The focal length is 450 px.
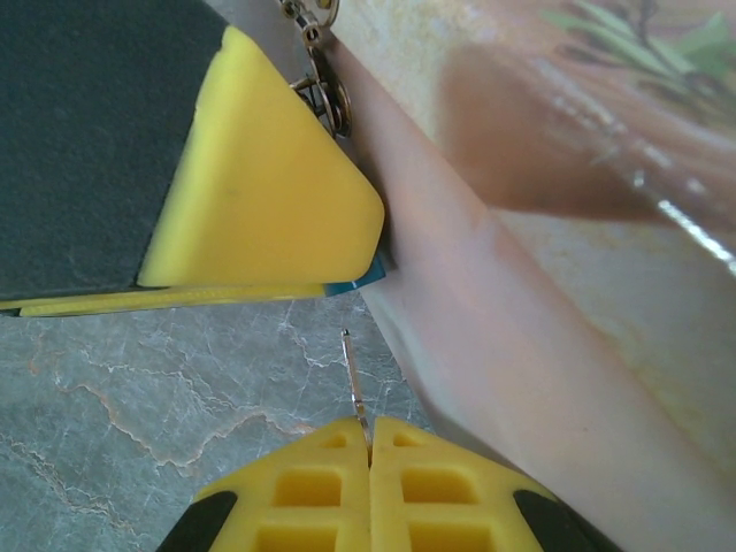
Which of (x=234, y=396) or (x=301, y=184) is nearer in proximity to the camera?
(x=301, y=184)

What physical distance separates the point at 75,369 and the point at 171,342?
0.068 meters

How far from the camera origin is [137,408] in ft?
0.752

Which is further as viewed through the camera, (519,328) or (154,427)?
(154,427)

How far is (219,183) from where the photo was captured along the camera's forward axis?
0.175ft

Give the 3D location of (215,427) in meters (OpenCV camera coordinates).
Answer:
(-0.073, 0.072, 0.209)

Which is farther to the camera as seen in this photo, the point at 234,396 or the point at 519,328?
the point at 234,396

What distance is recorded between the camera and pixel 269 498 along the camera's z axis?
6.5cm

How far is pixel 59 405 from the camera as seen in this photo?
0.817 ft

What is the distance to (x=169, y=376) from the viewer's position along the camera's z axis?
0.231 metres

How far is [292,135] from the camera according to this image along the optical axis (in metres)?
0.061

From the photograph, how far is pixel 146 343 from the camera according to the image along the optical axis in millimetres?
246

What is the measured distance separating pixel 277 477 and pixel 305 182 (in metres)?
0.046

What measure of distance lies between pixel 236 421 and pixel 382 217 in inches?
6.35

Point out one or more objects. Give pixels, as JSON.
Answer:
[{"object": "key", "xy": [357, 385]}]

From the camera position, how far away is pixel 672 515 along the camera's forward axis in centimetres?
4.9

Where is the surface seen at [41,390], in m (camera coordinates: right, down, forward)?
(-0.193, 0.069, 0.259)

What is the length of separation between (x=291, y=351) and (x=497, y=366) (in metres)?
0.156
